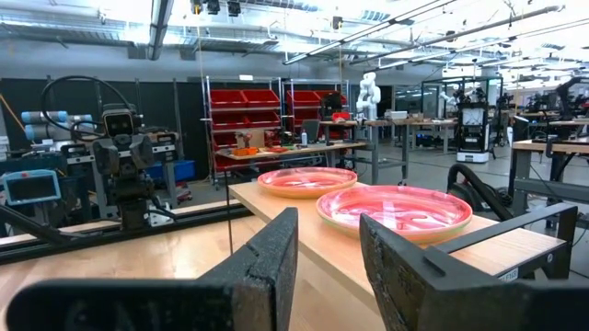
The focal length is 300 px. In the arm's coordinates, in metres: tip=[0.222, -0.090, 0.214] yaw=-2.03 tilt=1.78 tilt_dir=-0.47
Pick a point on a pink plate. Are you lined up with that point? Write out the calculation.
Pink plate: at (421, 212)
Spot straight below the gripper: below the image
Gap right in the image ~ 0.120 m
Gap up in the image ~ 0.198 m
Image right, in the arm's axes = (cos(yaw), sin(yaw)) = (cos(-2.03), sin(-2.03)) = (-0.443, -0.896)
Image up, in the arm's axes = (-sin(yaw), cos(yaw)) = (0.896, -0.443)
Move = gap right * image right + gap up * image up = 0.120 * (-0.443, -0.896) + 0.198 * (0.896, -0.443) = (0.124, -0.195) m
New position = tip + move = (0.222, -0.090) + (0.124, -0.195) = (0.346, -0.285) m
Distance to move = sqrt(0.124**2 + (-0.195)**2) = 0.231 m
Lined up (within 0.02 m)? 0.231 >= 0.02, so no
